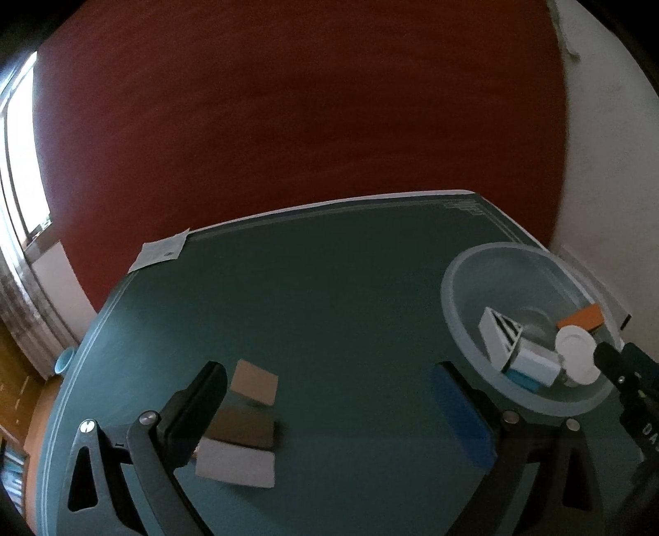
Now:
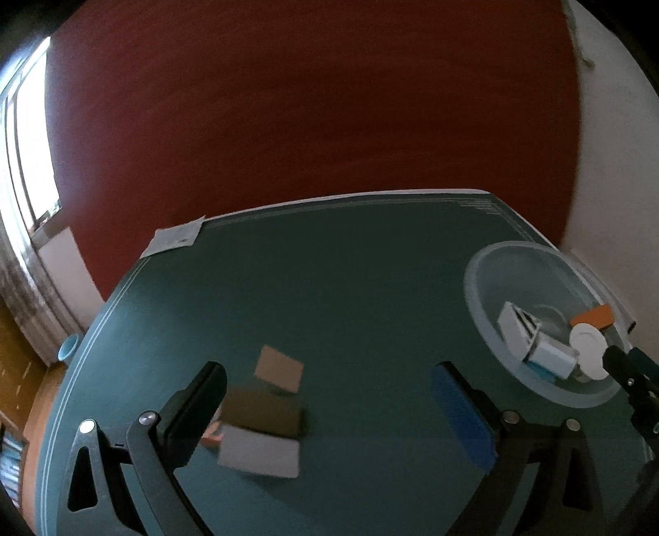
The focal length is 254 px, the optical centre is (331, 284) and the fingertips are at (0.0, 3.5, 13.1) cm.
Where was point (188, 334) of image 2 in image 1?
[174, 347]
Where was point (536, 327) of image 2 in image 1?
[517, 333]
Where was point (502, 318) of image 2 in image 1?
[482, 324]
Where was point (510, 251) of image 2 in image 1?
[494, 253]
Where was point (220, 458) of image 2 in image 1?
[197, 468]
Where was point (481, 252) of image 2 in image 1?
[461, 255]
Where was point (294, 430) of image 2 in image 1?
[269, 442]
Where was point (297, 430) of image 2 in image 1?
[271, 442]
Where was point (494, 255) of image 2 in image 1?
[476, 259]
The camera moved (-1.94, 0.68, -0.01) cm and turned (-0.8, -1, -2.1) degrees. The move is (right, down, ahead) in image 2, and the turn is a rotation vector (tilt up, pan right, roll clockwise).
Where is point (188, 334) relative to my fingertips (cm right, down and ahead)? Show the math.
Match in image 1: (174, 347)
Lens distortion: too large to triangulate
Depth by eye ~ 24.1 cm
Right of the camera ~ -15.5 cm
Down from the camera ~ 5.4 cm
From the fingertips = (right, down, depth) - fingertips = (-15.5, 5.4, 24.1) - (0.0, 3.5, 13.1) = (-15.5, 1.9, 11.0) cm
Would the fingertips close on that exact spot? no
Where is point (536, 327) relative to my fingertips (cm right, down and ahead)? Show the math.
Match in image 1: (517, 333)
Lens distortion: too large to triangulate
Depth by eye ~ 15.6 cm
Right of the camera ~ 16.9 cm
Down from the camera ~ 3.5 cm
From the fingertips = (right, down, depth) - fingertips = (16.9, 3.5, 15.6) - (0.0, 3.5, 13.1) = (16.9, 0.0, 2.5) cm
Would the fingertips close on that exact spot? no
